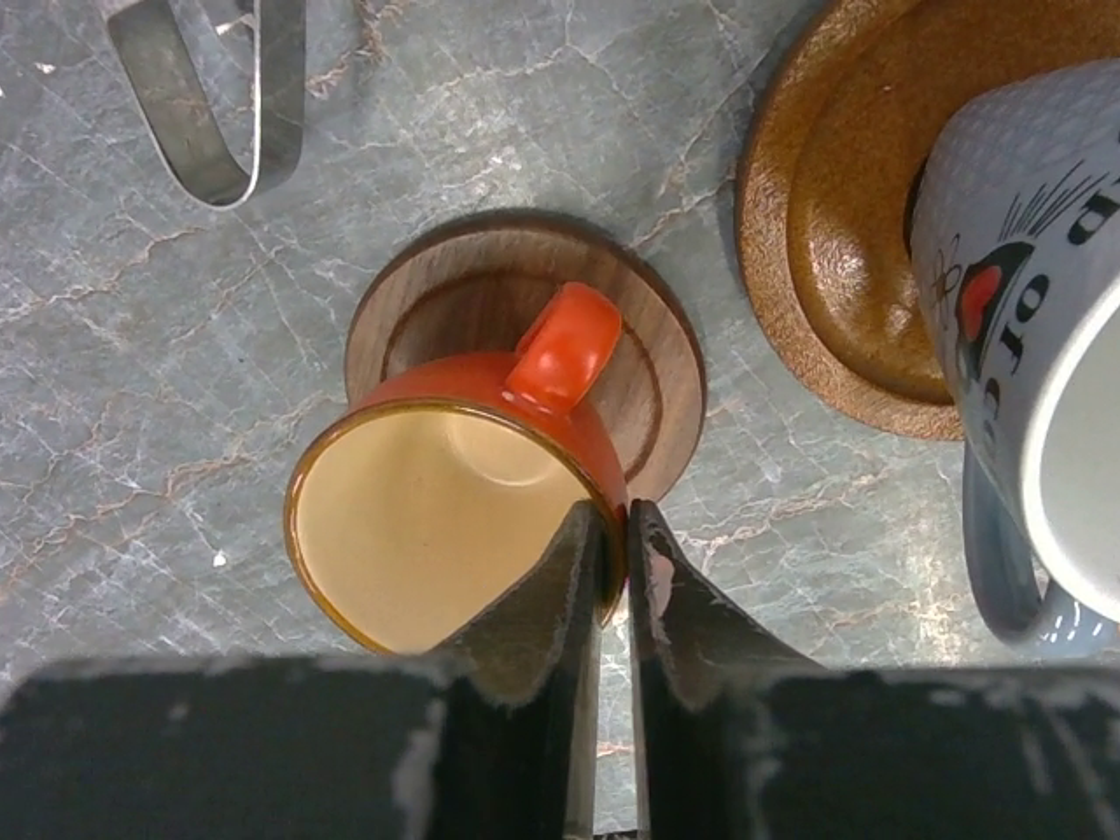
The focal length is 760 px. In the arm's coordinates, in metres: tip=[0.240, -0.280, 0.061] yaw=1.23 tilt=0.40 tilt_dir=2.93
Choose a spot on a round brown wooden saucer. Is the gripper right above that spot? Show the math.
Round brown wooden saucer: pixel (461, 293)
Spot straight below the gripper: (614, 516)
Error right in the image ≈ -0.037 m
Error up in the image ≈ 0.032 m
Image right, in the arm's axes = (cos(yaw), sin(yaw)) = (cos(1.23), sin(1.23)) = (0.334, 0.942)
Image up, in the arm's axes = (-sin(yaw), cos(yaw)) = (-0.942, 0.334)
Move = error right × image right + error up × image up = -0.037 × (0.334, 0.942) + 0.032 × (-0.942, 0.334) = (-0.043, -0.024) m
Target = tip + move = (0.240, -0.280) + (-0.043, -0.024) = (0.197, -0.304) m
Length of the move = √((-0.043)² + (-0.024)²) = 0.049 m
Lined up (within 0.02 m)? 0.049 ≥ 0.02, so no
